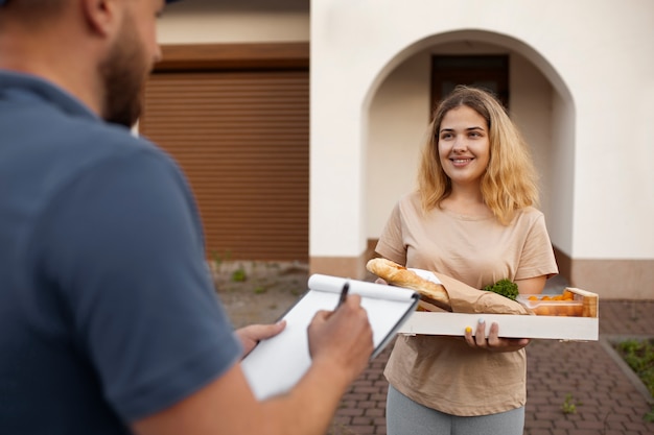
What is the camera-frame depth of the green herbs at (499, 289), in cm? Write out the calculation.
Edges: (483, 287), (516, 299)
Actual size across the line of sight ≈ 13.8 cm
Apparent size = √((516 - 483)² + (299 - 287)²) = 35 px
Focal length ≈ 650 px
Distance = focal length × actual size / apparent size = 650 × 13.8 / 35 = 256.3 cm
